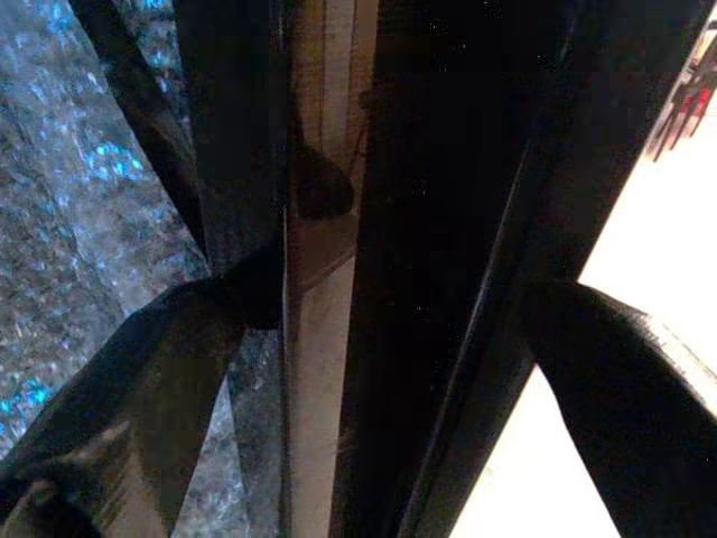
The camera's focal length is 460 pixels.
The range from the camera to the surface at x=605, y=18 is 7cm.
Measured from the camera, the surface at x=634, y=18 is 7cm away.
Looking through the camera, the surface at x=631, y=131 is about 8cm away.
From the lens, the surface at x=617, y=373 is about 7cm away.
From the look of it, the surface at x=315, y=152 is 7cm from the camera.
From where the picture was taken, the surface at x=206, y=89 is about 8cm away.
The distance from the surface at x=605, y=18 to the surface at x=206, y=89 is 7cm.
The distance between the lens and the surface at x=248, y=151 is 8cm.
